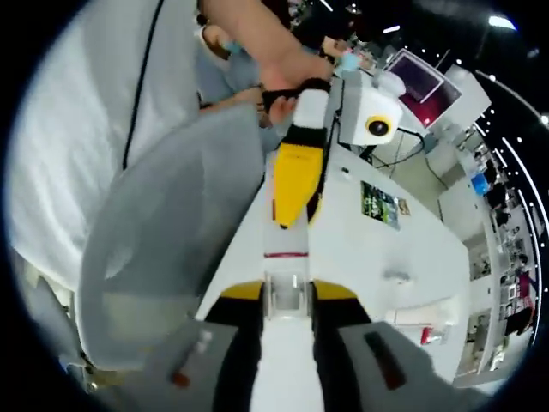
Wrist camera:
The surface at 300,164 is how far from the camera? No need to be exact.
0.1 m

How much greater is the camera distance to the surface at 431,185 than to the surface at 167,150?
A. 0.8 m
B. 2.3 m
C. 1.4 m
D. 3.8 m
B

What is the depth value of the surface at 391,157?
A. 1.9 m
B. 0.9 m
A

Measure the straight-line distance from the surface at 391,157 to the surface at 167,150.
A. 4.7 m
B. 2.3 m
C. 9.7 m
B

Between the surface at 440,192 and the surface at 386,156, which is nearer the lens?
A. the surface at 386,156
B. the surface at 440,192
A

What is the direct line distance between the surface at 440,192 and the surface at 431,185?
A. 0.7 m
B. 1.2 m
C. 0.4 m
C

